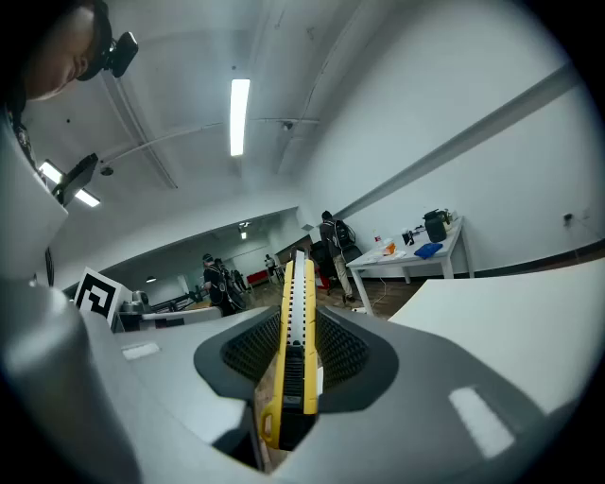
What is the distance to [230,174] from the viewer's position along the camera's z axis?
108.93 inches

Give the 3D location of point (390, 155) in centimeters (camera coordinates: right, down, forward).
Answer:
(102.2, -98.5, 138.2)

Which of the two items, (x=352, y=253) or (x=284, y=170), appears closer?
(x=352, y=253)

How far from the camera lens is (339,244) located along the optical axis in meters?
2.31

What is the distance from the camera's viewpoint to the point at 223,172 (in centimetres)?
269.9

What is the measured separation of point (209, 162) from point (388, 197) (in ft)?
10.08

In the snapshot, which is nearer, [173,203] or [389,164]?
[389,164]

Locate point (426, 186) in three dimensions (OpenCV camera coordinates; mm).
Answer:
(1367, -588, 1244)

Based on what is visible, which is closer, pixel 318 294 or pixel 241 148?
pixel 241 148

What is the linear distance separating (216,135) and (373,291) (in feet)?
11.57

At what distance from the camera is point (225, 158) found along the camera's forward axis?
2.31 m

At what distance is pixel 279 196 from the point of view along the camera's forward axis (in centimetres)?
318.4

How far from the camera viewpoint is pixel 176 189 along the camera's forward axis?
7.417 ft

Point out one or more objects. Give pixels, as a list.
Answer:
- table [516, 317]
- yellow-and-black utility knife [294, 320]

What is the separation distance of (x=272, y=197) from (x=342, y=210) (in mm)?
1596

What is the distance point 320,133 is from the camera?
82.08 inches

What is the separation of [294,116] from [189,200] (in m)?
2.48

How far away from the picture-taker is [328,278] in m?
3.15
